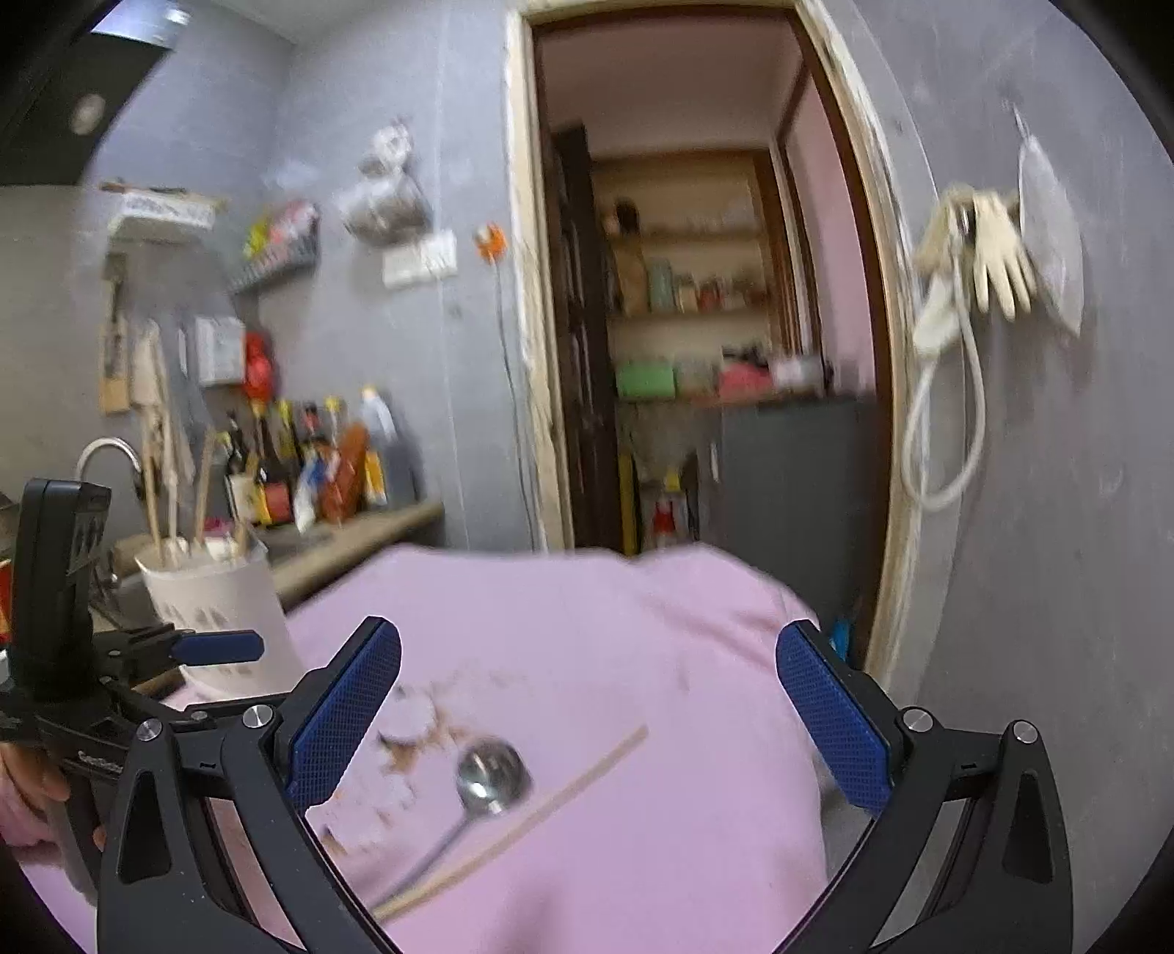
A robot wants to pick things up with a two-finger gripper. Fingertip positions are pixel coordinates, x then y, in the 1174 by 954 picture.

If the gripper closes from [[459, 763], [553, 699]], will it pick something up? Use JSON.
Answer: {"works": false, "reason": "slips"}

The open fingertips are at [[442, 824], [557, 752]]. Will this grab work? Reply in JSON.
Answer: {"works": false, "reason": "slips"}

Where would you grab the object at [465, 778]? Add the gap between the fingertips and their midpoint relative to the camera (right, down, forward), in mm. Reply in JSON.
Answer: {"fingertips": [[435, 797], [547, 757]], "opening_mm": 67, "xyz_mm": [-49, 155, 203]}

